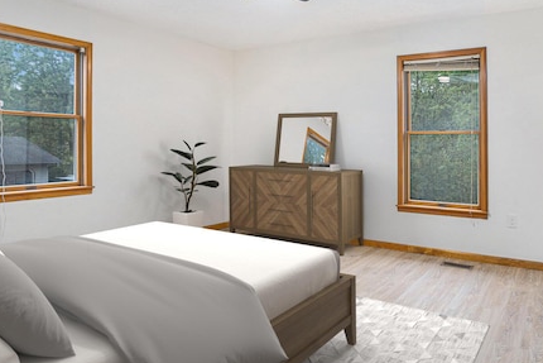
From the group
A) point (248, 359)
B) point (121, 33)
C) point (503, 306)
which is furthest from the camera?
point (121, 33)

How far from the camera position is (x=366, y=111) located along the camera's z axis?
4.79 m

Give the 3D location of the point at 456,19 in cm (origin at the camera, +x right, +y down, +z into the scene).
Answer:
(187, -163, 414)

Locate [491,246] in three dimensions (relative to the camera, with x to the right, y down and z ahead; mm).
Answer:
(2152, 629, 4068)

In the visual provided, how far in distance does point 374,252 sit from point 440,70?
204 cm

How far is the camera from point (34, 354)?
1375 millimetres

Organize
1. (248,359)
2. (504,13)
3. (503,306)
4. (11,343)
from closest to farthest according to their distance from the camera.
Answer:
(11,343) → (248,359) → (503,306) → (504,13)

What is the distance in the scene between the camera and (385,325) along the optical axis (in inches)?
109

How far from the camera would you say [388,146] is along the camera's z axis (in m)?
4.67

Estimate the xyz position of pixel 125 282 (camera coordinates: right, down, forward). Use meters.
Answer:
(-0.56, 0.39, 1.78)

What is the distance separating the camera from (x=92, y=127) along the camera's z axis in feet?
14.6

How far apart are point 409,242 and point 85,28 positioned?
3895 mm

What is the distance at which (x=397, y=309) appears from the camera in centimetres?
302

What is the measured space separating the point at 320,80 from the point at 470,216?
7.59 ft

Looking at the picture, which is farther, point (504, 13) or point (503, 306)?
point (504, 13)

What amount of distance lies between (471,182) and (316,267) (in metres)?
2.66

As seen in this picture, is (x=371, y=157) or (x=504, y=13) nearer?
(x=504, y=13)

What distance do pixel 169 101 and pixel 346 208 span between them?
7.85 ft

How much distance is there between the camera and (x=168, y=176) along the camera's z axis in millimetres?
5251

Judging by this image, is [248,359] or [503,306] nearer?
[248,359]

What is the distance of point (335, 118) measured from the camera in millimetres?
4988

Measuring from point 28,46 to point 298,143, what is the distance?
2.85 meters

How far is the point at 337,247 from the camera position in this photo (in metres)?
4.59
